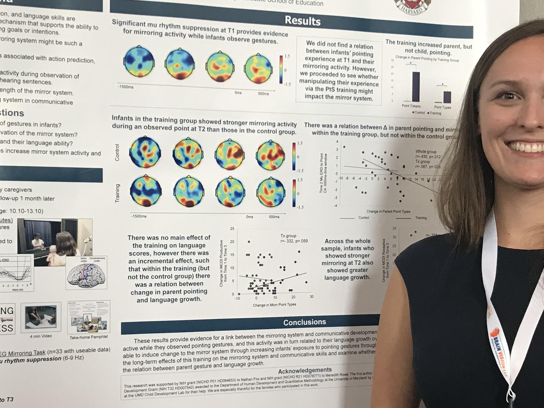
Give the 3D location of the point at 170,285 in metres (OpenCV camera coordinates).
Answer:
(-0.17, 0.14, 1.06)

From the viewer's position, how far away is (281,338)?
113 cm

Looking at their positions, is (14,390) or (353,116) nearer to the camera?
(14,390)

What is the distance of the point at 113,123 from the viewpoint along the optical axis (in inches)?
41.1

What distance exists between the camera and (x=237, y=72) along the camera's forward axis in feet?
3.69

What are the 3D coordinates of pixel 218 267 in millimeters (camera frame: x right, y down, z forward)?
(-93, 110, 1096)

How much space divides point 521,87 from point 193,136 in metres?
0.51

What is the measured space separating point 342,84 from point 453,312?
46 centimetres

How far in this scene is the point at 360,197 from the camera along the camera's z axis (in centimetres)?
120

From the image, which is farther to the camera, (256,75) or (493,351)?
(256,75)

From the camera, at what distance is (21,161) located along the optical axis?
99 cm

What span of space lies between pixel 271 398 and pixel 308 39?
25.2 inches

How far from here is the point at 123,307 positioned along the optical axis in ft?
3.39

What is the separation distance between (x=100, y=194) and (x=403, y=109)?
22.8 inches

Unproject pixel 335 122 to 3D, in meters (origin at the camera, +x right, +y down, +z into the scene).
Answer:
(0.11, -0.15, 1.18)

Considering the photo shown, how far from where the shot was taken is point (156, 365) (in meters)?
1.05

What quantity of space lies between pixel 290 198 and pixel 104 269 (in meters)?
0.35

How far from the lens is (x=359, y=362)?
1.18 meters

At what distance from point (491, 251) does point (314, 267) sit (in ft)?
0.98

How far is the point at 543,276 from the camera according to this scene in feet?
3.16
